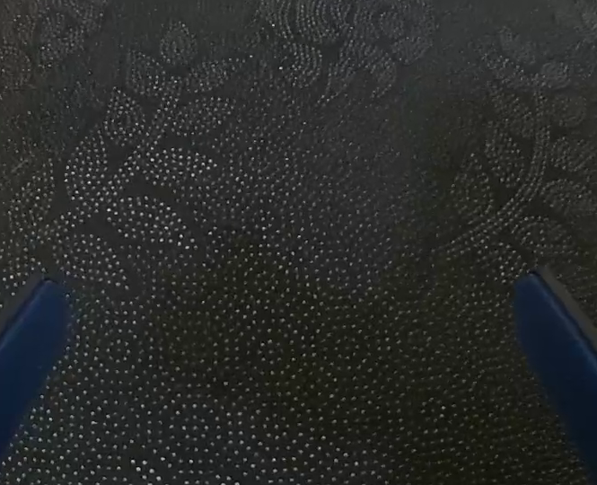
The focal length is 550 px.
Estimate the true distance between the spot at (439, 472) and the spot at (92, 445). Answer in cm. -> 10.2 cm
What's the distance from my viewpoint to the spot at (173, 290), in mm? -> 178 mm
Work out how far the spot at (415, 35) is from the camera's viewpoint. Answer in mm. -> 246 mm
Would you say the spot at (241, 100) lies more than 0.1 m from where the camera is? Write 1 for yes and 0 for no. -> 1
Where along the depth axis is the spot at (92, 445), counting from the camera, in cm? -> 15.1 cm
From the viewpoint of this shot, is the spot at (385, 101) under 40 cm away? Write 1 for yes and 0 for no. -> 1
